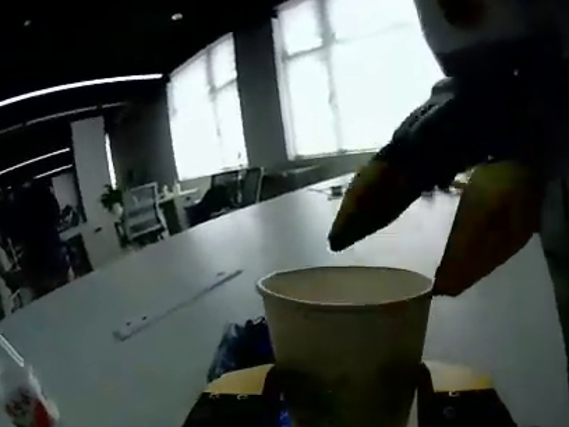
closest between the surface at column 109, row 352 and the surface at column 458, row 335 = surface at column 458, row 335
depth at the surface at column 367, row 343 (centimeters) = 8.0
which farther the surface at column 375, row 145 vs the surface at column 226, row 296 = surface at column 375, row 145
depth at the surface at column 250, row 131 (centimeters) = 331.4
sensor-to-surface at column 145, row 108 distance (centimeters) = 475.1
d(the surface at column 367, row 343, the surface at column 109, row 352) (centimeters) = 45.0
